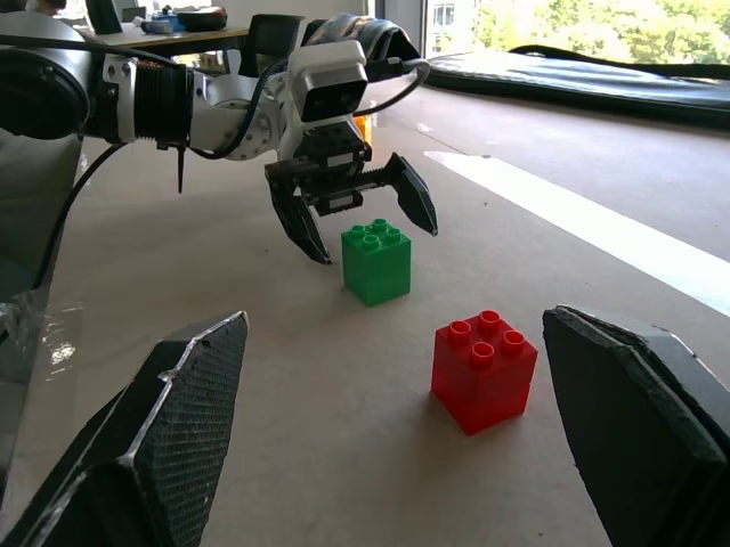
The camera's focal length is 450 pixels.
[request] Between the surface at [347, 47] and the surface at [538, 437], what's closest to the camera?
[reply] The surface at [538, 437].
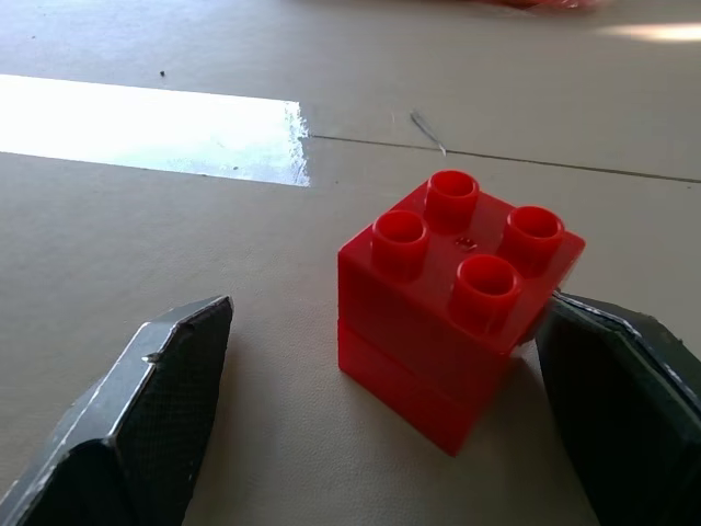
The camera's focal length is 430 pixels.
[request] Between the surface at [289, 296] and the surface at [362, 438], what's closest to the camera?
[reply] The surface at [362, 438].
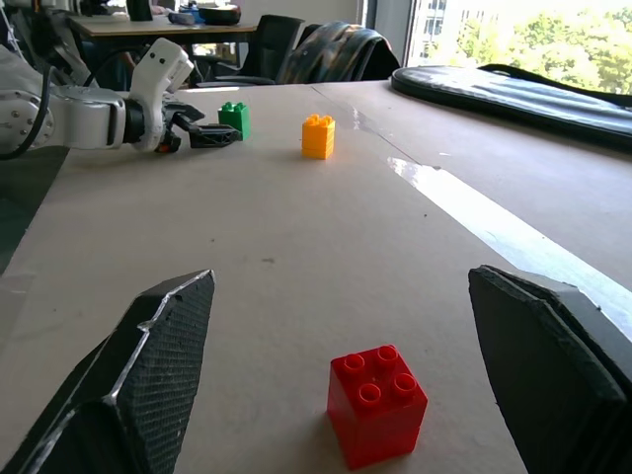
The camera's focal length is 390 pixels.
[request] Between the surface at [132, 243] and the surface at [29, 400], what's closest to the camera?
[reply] The surface at [29, 400].
